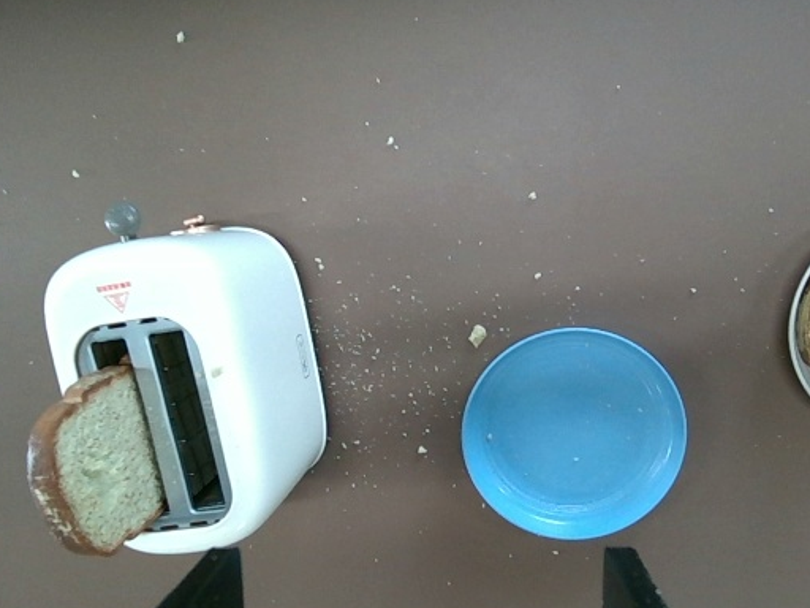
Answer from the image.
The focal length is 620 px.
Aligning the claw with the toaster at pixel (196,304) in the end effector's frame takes 16.4 cm to the left and 5.7 cm up.
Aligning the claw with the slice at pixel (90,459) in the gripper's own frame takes 22.0 cm to the left and 3.7 cm down.
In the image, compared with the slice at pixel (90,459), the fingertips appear lower.
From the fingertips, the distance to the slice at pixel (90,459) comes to 30.5 cm.
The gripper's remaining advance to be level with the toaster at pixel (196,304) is 23.9 cm.
